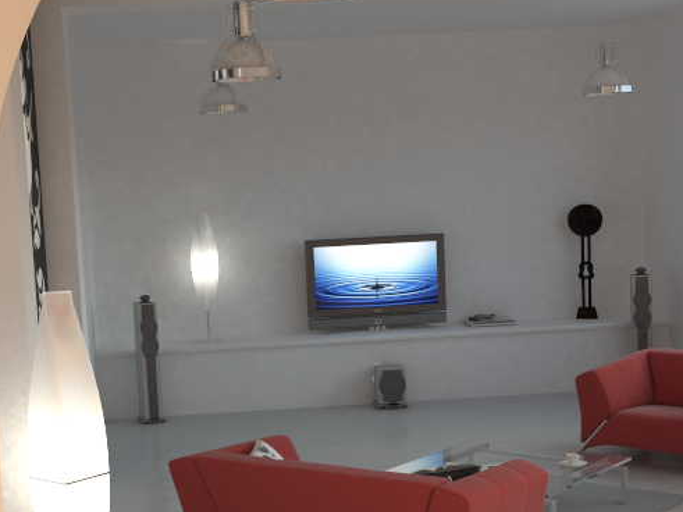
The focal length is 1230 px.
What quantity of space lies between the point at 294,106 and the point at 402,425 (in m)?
3.39

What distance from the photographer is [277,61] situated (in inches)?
476

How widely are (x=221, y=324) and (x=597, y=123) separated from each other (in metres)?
4.22

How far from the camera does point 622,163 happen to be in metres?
12.6

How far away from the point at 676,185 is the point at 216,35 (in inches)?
177

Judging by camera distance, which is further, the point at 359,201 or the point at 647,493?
the point at 359,201

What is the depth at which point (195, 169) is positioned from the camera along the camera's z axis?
39.5 ft

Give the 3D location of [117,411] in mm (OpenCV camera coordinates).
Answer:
(-2114, 1463, 11474)

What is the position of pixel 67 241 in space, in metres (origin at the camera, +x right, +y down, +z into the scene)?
(-1.73, -0.09, 7.69)

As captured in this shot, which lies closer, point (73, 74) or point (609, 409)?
point (609, 409)

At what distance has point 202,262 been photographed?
11.7 metres

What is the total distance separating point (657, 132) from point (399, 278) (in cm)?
283

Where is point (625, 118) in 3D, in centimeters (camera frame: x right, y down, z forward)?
(279, -134, 1258)

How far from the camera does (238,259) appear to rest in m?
12.1

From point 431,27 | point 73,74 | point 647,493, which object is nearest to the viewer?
point 647,493

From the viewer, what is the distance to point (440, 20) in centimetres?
1120

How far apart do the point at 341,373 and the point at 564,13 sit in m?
3.83

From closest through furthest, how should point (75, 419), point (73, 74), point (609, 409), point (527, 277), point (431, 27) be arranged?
point (75, 419), point (609, 409), point (73, 74), point (431, 27), point (527, 277)

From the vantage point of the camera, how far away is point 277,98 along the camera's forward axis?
1211cm

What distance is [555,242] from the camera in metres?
12.6

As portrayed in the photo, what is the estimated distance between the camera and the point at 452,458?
320 inches

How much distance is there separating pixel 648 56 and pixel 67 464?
9.16 metres
